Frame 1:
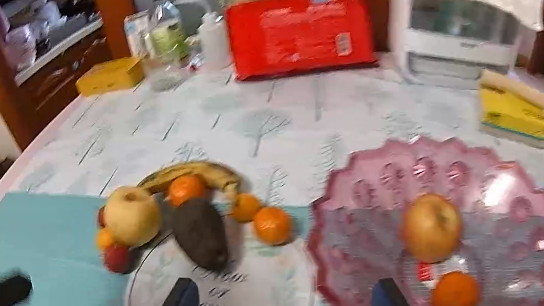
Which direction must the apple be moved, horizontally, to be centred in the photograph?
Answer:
left
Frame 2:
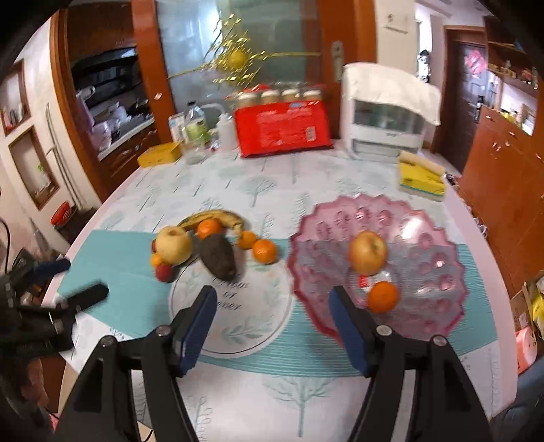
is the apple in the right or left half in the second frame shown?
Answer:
right
